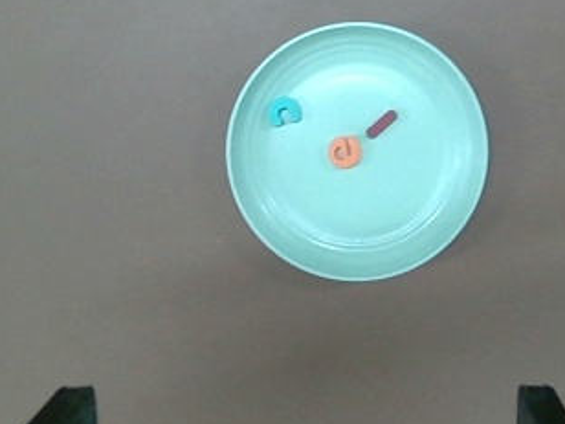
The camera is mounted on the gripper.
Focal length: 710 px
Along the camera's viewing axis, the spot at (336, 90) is 0.545 m out.
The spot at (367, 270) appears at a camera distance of 0.556 m.
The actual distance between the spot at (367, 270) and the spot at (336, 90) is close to 0.141 m.
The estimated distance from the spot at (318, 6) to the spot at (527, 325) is 0.307 m.
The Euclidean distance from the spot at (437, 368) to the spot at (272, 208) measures 0.189 m.
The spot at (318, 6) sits 0.539 m from the camera.
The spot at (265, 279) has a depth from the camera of 0.584 m.
